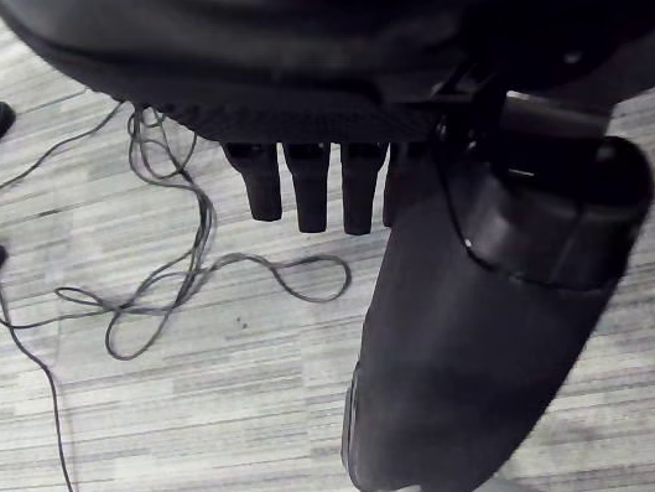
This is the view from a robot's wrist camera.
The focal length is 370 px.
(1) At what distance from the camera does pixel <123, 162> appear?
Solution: 904 millimetres
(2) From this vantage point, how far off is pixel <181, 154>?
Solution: 860 millimetres
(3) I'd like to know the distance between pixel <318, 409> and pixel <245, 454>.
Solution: 141 millimetres
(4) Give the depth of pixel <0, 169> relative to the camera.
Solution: 1029 millimetres
